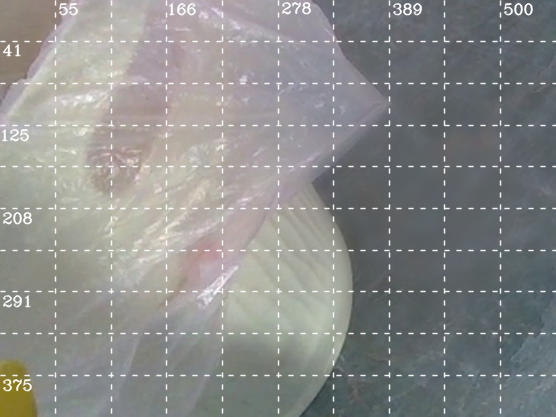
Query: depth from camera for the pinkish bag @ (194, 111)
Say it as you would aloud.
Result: two hundred eight millimetres
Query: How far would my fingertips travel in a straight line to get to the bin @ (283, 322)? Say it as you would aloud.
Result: two hundred fifty-two millimetres
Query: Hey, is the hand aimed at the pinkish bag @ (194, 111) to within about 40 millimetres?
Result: no
